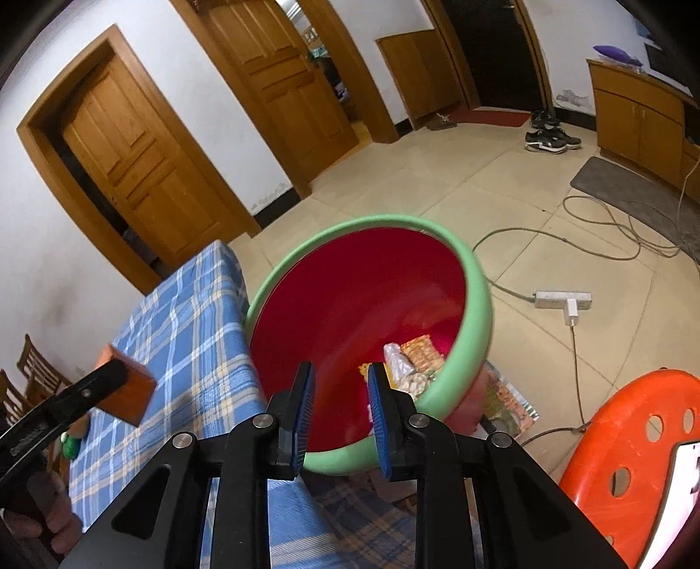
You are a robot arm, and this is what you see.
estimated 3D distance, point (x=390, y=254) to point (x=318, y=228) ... 124.9 centimetres
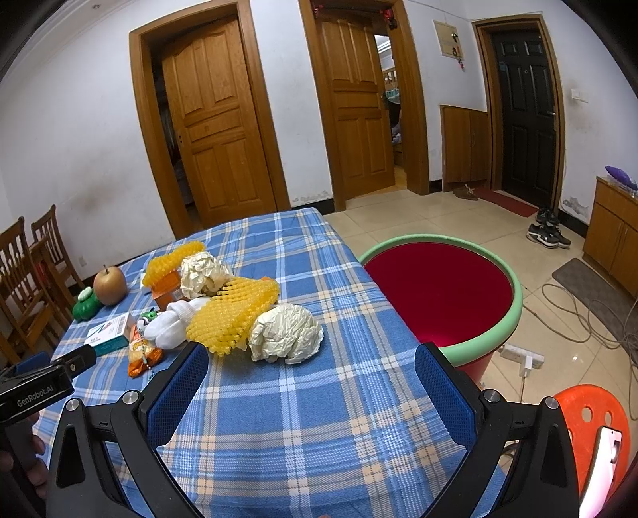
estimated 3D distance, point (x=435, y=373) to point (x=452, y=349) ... 13.4 centimetres
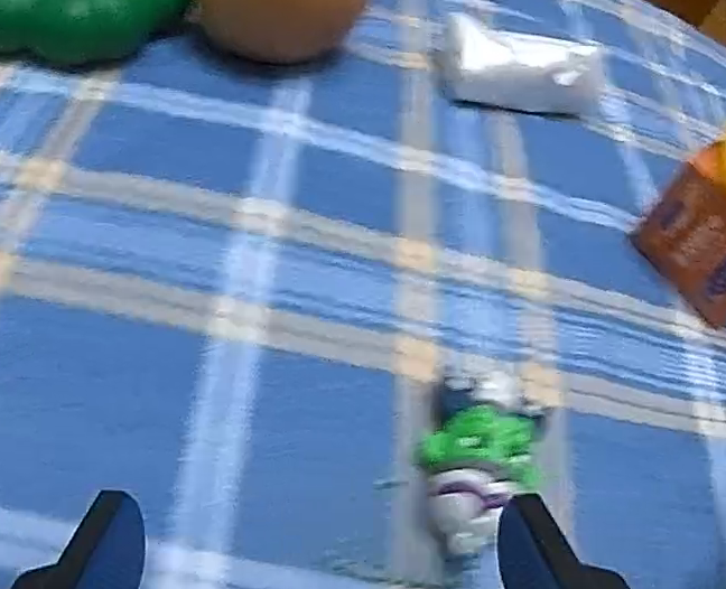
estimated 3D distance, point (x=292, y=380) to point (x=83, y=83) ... 13.2 centimetres
